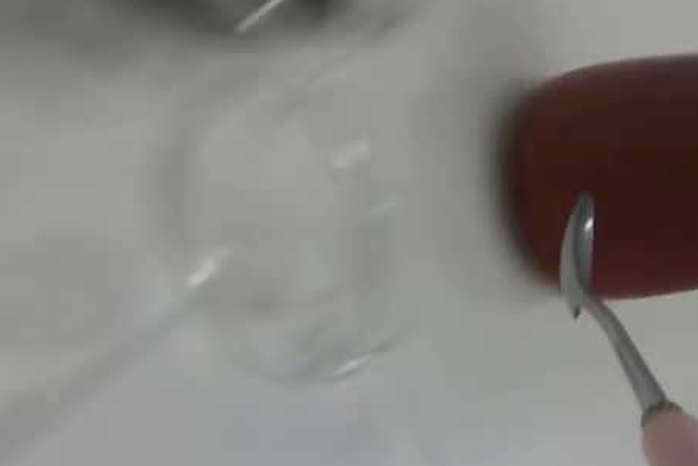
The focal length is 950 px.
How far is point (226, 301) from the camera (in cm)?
26.2
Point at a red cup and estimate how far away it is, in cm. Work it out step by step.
Location: (664, 139)
Edges: (625, 60), (654, 294)
Apparent size = √((654 − 625)² + (294 − 60)²) = 236 px
Actual size ≈ 8.8 cm
Depth = focal length × actual size ÷ apparent size = 950 × 8.8 ÷ 236 = 35.4 cm
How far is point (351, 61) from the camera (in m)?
0.312
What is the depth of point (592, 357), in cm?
45.0
